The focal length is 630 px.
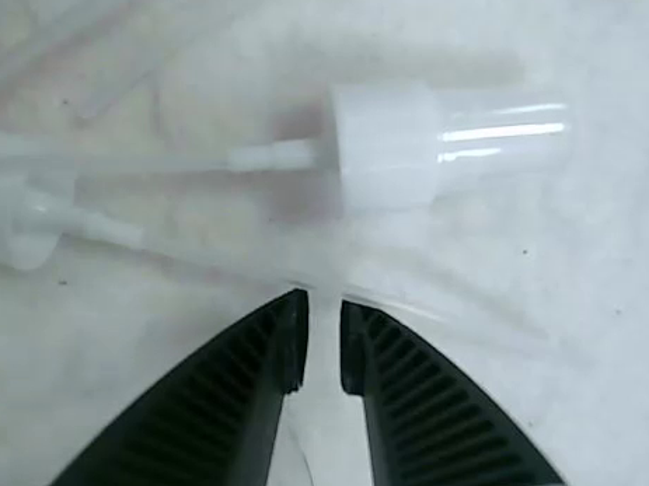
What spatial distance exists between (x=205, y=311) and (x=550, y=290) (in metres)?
0.09

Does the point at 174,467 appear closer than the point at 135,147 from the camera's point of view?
Yes

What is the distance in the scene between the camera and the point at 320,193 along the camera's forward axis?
15.4cm

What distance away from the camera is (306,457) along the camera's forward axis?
0.565ft

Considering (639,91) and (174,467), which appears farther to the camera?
(639,91)

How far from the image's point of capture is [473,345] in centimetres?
16.7

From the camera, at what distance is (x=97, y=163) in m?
0.15

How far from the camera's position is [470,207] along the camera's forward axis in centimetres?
15.8

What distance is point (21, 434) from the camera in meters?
0.17

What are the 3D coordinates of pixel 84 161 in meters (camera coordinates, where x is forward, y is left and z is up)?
(0.148, 0.055, 0.019)

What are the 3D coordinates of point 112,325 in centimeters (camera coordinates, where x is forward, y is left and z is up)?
(16.0, 5.3, -2.1)

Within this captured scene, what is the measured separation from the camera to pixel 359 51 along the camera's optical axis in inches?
5.77

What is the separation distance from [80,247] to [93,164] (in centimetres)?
2.1

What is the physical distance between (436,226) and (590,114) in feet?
0.15

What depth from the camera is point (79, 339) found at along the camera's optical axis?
0.528 ft

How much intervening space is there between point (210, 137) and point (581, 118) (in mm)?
90

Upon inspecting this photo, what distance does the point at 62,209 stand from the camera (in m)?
0.15

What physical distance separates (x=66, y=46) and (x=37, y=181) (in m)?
0.03

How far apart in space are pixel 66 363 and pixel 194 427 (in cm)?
8.1

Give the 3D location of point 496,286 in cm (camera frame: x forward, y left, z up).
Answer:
(16.3, -4.5, -1.1)

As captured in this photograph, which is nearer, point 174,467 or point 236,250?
point 174,467
